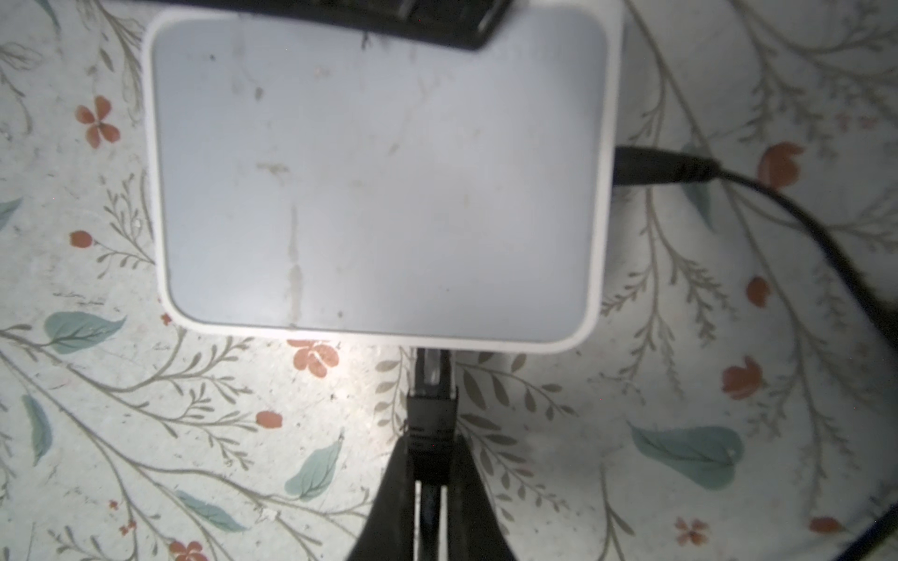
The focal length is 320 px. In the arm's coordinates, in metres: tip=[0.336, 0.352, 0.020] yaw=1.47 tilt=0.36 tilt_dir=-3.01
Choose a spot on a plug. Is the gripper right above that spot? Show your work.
Plug: at (430, 394)
Going straight down, the gripper lands at: (431, 434)
Offset right in the image ≈ 0.002 m
Offset up in the image ≈ 0.023 m
Image right, in the arm's axes = (cos(yaw), sin(yaw)) = (cos(1.47), sin(1.47)) = (0.101, 0.995)
Image up, in the arm's axes = (-sin(yaw), cos(yaw)) = (-0.995, 0.101)
Move = offset right × image right + offset up × image up = 0.002 × (0.101, 0.995) + 0.023 × (-0.995, 0.101) = (-0.023, 0.004) m
Goal = tip + move = (0.336, 0.352) + (-0.023, 0.004) = (0.313, 0.356) m
Distance to move = √((-0.023)² + 0.004²) = 0.023 m
Lined up (within 0.02 m)? 0.023 ≥ 0.02, so no
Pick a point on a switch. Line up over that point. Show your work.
Switch: at (379, 184)
Going straight down, the gripper lands at: (431, 434)
Offset right in the image ≈ -0.010 m
Offset up in the image ≈ 0.072 m
Image right, in the arm's axes = (cos(yaw), sin(yaw)) = (cos(1.47), sin(1.47)) = (0.101, 0.995)
Image up, in the arm's axes = (-sin(yaw), cos(yaw)) = (-0.995, 0.101)
Move = offset right × image right + offset up × image up = -0.010 × (0.101, 0.995) + 0.072 × (-0.995, 0.101) = (-0.073, -0.003) m
Goal = tip + move = (0.336, 0.352) + (-0.073, -0.003) = (0.263, 0.349) m
Distance to move = √((-0.073)² + (-0.003)²) = 0.073 m
Already lined up (within 0.02 m)? 0.073 ≥ 0.02, so no
